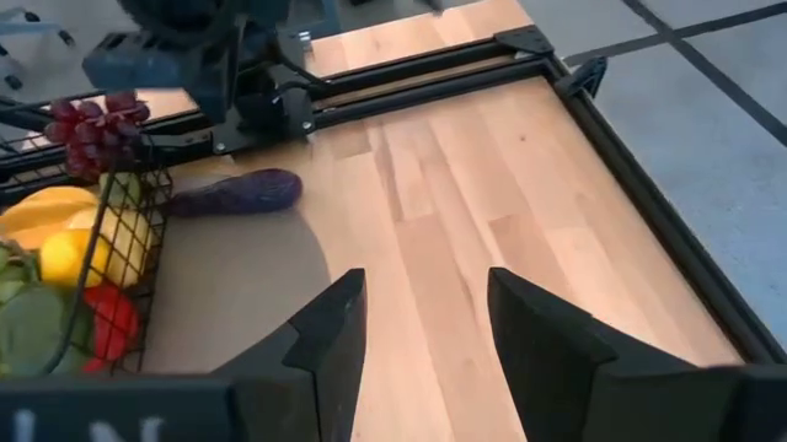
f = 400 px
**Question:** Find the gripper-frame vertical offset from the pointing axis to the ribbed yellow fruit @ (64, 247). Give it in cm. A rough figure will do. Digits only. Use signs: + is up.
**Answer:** -7

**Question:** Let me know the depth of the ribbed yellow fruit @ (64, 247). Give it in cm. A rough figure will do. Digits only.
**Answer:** 30

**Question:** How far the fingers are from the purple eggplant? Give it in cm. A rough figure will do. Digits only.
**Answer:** 35

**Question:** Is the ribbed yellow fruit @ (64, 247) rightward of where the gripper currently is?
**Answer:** No

